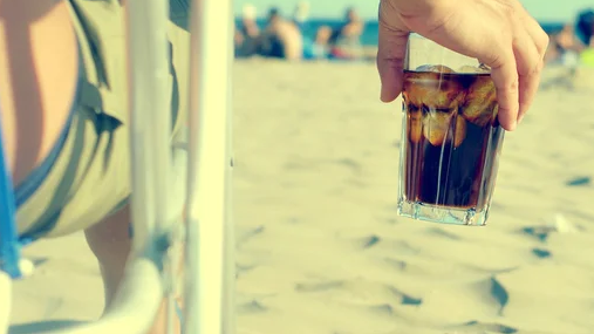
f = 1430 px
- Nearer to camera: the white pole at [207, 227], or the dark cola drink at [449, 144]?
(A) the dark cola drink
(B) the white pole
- B
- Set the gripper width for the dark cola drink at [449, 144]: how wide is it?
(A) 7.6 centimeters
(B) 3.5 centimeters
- A
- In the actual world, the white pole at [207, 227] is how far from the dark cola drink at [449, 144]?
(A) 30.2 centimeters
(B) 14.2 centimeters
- A
